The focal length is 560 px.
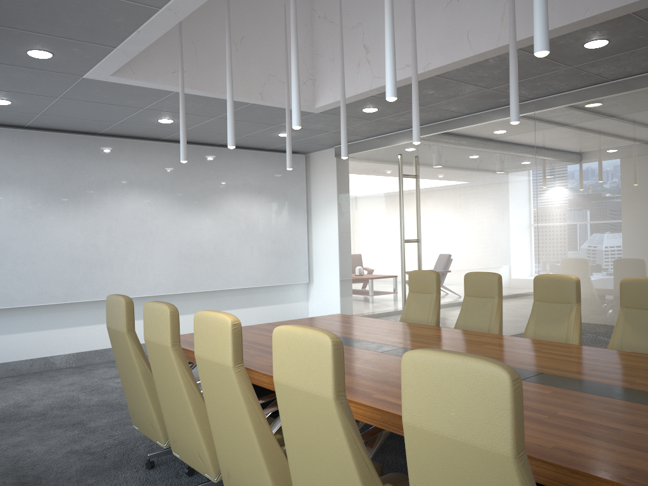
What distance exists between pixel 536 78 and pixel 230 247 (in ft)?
18.8

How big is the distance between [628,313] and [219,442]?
3466 millimetres

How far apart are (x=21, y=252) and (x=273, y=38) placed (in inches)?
179

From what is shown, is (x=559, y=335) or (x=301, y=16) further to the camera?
(x=301, y=16)

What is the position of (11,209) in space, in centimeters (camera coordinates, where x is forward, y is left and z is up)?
(774, 431, 47)

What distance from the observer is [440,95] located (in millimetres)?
6843

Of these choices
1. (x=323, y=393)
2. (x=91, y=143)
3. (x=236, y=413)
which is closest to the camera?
(x=323, y=393)

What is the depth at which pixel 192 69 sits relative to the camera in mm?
6202

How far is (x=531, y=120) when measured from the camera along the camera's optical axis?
7.24 meters

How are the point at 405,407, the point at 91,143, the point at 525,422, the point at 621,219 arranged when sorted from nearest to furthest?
the point at 405,407 → the point at 525,422 → the point at 621,219 → the point at 91,143

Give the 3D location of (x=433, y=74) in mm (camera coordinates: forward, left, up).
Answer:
(5898, -1154, 1773)

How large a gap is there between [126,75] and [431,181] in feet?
15.4

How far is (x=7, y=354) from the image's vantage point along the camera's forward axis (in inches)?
310

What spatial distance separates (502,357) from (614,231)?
3.31 meters

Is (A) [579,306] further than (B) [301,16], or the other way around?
(B) [301,16]

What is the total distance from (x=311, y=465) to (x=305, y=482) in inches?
5.8

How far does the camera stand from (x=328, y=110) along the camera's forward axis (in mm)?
7447

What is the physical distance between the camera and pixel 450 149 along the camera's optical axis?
325 inches

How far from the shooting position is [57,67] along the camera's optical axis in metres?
5.37

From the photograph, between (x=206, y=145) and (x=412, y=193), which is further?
(x=206, y=145)

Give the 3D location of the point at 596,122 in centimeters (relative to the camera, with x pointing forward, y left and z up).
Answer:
(658, -320, 141)

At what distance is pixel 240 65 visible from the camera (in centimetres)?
659

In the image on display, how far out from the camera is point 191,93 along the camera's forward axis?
6374 mm
